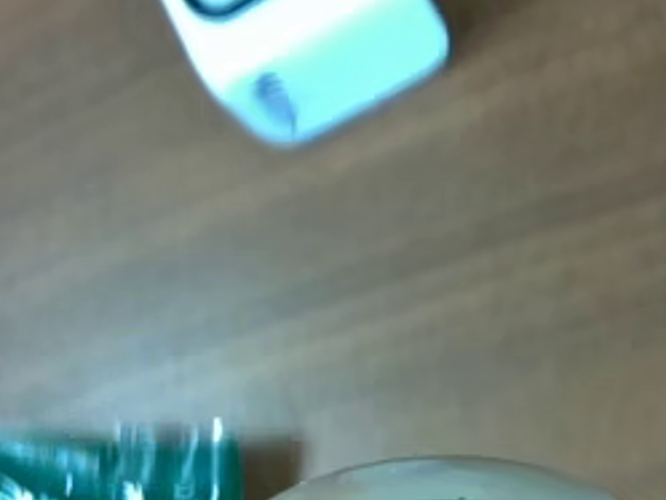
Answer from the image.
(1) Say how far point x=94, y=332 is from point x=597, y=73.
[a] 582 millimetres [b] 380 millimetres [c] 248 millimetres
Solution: [c] 248 millimetres
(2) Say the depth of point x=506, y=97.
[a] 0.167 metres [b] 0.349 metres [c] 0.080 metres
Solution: [b] 0.349 metres
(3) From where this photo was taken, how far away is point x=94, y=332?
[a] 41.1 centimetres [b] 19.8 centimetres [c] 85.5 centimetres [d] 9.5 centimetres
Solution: [a] 41.1 centimetres
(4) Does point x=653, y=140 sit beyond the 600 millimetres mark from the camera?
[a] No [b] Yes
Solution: [a] No
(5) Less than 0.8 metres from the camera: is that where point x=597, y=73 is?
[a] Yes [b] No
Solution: [a] Yes
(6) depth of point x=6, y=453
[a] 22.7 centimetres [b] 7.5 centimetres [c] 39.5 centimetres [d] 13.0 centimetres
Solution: [c] 39.5 centimetres
